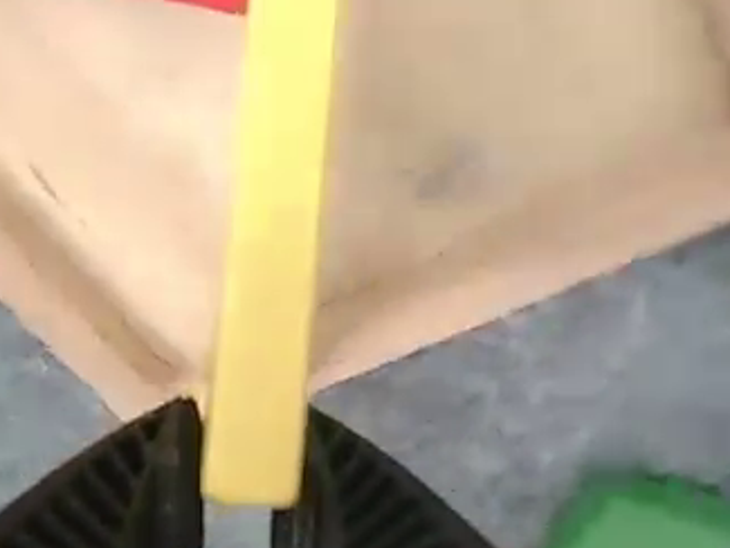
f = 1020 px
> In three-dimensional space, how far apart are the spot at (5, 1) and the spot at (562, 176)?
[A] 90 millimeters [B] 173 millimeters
[A]
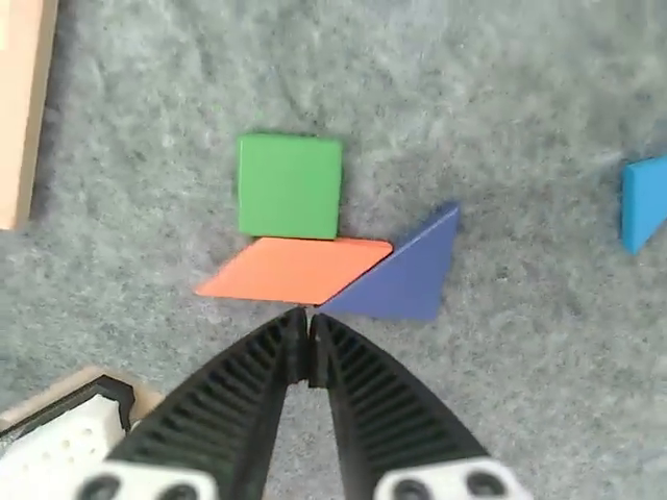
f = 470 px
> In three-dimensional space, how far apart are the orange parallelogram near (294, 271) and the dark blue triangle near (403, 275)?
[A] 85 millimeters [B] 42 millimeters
[B]
